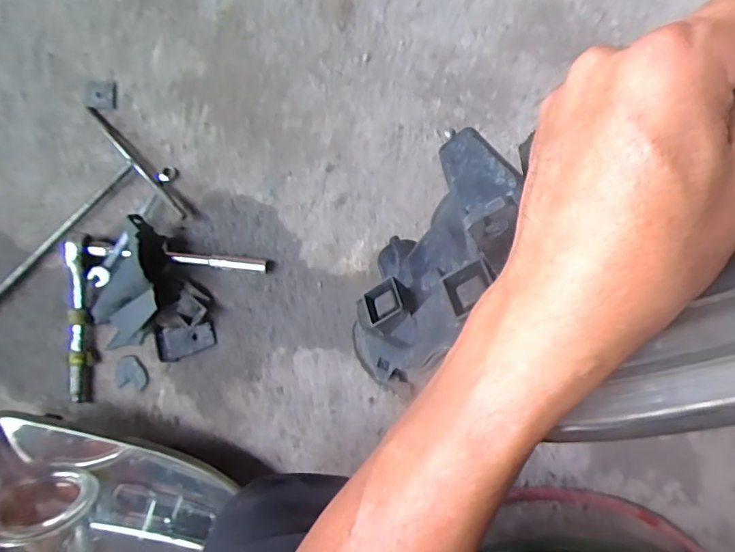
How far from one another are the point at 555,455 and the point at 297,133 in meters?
0.47

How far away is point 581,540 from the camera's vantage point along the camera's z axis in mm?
542

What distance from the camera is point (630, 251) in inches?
5.81

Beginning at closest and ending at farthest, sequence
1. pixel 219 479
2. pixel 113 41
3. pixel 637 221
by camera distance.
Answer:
pixel 637 221
pixel 219 479
pixel 113 41

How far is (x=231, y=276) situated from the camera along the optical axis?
1.865ft

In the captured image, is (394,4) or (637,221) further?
(394,4)

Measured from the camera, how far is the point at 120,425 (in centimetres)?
55.5

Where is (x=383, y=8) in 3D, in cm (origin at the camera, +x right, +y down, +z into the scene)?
(1.8, -31.6, 57.8)

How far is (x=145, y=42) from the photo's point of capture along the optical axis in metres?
0.59

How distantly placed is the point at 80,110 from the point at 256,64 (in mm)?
227

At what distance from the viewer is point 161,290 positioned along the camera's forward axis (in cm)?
54.3

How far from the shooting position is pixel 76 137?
0.60 metres

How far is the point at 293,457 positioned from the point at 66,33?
1.913 feet

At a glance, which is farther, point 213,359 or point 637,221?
point 213,359

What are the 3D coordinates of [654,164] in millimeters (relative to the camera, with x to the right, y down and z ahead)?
(84, -33, 144)

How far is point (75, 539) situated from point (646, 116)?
0.58 m

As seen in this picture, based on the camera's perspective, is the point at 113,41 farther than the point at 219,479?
Yes

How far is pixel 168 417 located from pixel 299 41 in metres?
0.47

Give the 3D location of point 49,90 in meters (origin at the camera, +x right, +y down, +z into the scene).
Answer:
(-0.390, -0.227, 0.598)

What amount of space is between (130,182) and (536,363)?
572 millimetres

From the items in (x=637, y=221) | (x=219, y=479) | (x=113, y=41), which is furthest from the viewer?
(x=113, y=41)

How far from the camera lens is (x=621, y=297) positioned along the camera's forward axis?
0.15 metres

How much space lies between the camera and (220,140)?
1.907 feet
